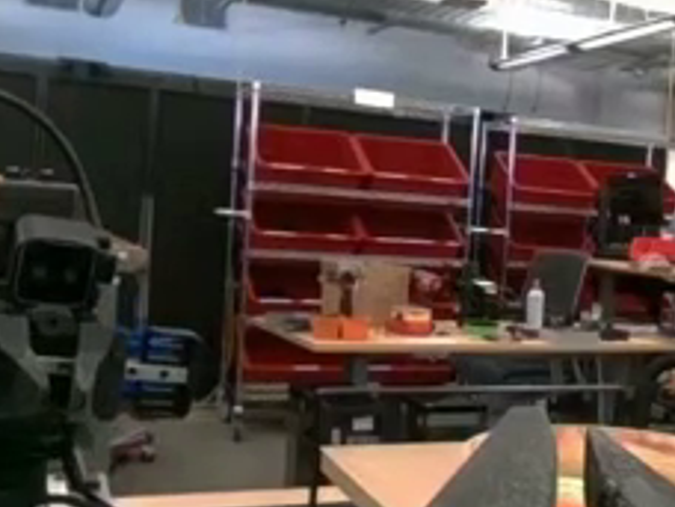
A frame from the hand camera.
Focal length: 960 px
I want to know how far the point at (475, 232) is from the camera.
4.668 meters

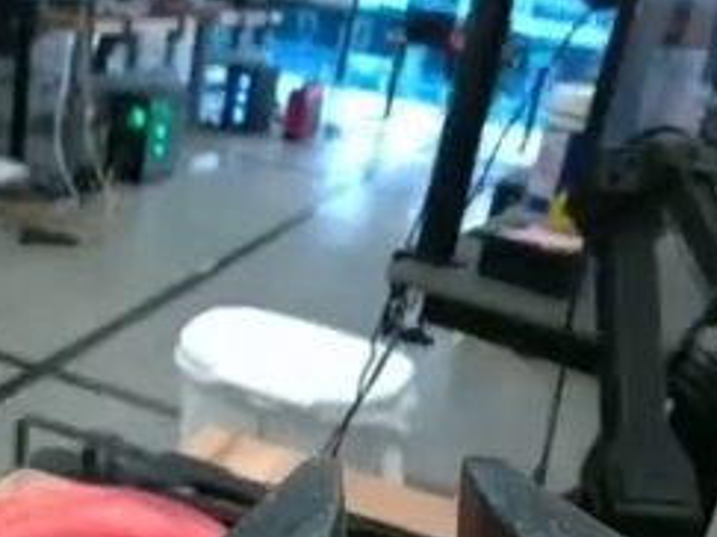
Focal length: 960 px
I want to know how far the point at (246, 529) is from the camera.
0.084 meters

